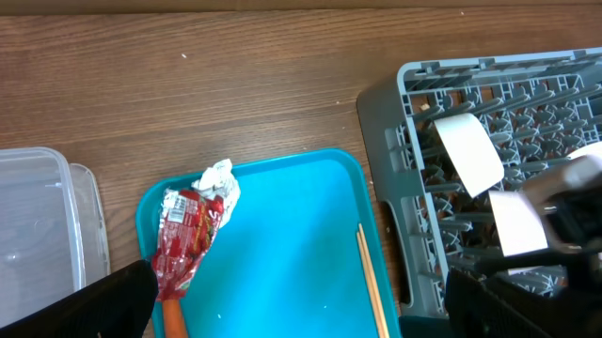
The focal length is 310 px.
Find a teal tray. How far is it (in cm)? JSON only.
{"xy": [278, 287], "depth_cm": 40.5}
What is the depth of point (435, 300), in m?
0.39
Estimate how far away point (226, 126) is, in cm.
41.9
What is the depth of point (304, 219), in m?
0.43
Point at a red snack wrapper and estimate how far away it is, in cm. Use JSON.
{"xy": [191, 215], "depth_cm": 35.9}
